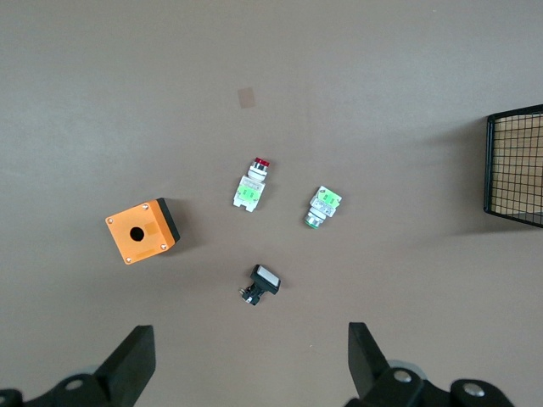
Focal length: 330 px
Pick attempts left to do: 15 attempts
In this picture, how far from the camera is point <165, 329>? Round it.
23 inches
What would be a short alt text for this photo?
Box, small parts and wire basket on a plain surface
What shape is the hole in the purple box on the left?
The box is orange, not purple, and its hole is round.
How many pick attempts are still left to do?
There are 15 attempts left to do.
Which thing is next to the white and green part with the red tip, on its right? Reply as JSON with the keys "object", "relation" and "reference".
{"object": "other white and green part", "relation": "next to", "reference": "white and green part with the red tip"}
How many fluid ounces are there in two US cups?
Two US cups equal 16 US fluid ounces.
